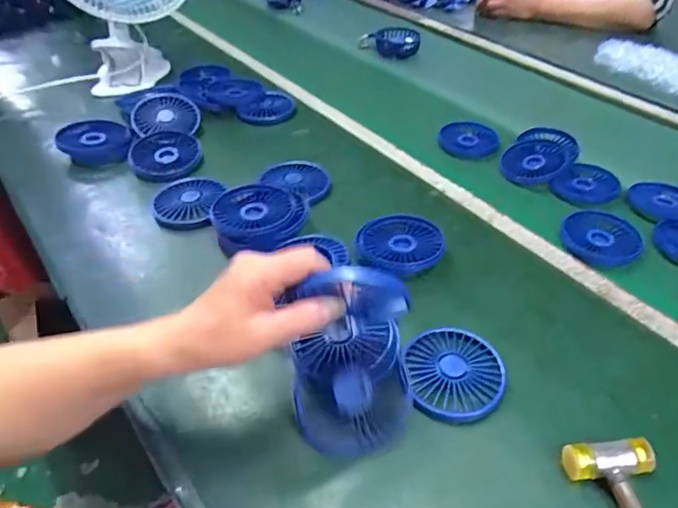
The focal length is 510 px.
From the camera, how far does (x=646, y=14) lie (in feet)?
3.633

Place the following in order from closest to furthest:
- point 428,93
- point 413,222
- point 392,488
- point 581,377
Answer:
point 392,488
point 581,377
point 413,222
point 428,93

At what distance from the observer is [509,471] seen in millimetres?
363

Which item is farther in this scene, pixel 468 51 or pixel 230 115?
pixel 468 51

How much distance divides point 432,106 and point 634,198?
646 millimetres

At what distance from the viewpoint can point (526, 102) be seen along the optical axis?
3.525 ft

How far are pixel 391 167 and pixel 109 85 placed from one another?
45.3cm

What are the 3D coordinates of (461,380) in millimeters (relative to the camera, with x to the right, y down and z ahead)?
(102, 105, 412)

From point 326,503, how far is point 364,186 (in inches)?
15.55

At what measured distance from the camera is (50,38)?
0.902 meters

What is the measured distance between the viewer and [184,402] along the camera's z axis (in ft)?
1.438

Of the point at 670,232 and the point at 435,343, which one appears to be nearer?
the point at 435,343

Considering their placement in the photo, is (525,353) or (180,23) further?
(180,23)

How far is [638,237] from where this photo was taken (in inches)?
21.54

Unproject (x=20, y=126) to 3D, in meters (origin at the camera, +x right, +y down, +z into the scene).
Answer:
(-0.440, -0.178, 0.741)

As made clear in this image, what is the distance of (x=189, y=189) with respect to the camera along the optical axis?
60.4 cm

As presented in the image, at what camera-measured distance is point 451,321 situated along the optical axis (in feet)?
1.523

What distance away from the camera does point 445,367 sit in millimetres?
418

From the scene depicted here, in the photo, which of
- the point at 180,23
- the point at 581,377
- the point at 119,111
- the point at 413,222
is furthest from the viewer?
the point at 180,23

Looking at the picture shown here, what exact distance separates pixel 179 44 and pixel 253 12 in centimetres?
19.3

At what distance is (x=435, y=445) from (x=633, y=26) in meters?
1.189

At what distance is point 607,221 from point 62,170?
0.657 m

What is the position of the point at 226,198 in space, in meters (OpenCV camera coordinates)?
(-0.124, -0.062, 0.578)
